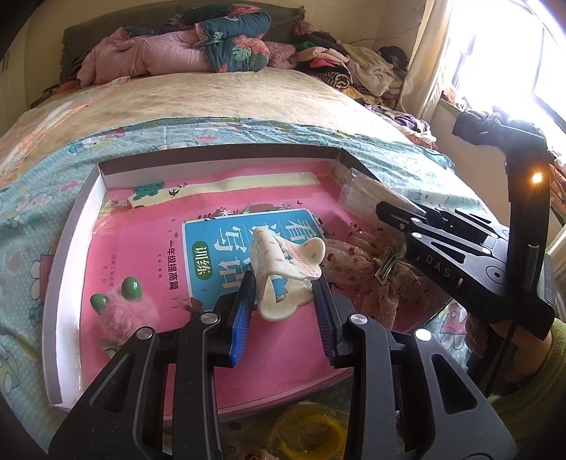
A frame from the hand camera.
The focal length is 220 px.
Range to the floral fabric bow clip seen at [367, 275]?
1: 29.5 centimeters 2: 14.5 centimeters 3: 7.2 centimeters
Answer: 2
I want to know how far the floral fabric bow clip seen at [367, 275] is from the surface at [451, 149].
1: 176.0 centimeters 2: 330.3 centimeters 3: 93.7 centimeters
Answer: 1
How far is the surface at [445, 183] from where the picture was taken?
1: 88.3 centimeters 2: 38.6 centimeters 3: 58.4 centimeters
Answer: 2
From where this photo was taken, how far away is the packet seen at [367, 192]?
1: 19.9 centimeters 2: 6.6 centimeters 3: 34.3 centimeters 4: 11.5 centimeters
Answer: 1
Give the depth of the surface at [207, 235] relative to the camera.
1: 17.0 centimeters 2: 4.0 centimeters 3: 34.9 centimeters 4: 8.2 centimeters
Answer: 1
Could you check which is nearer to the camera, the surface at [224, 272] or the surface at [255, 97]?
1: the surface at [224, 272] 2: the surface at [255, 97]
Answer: 1
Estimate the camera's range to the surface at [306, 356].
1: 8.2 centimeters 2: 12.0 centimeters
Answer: 2
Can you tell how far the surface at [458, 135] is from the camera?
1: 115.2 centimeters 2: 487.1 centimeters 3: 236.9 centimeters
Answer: 1
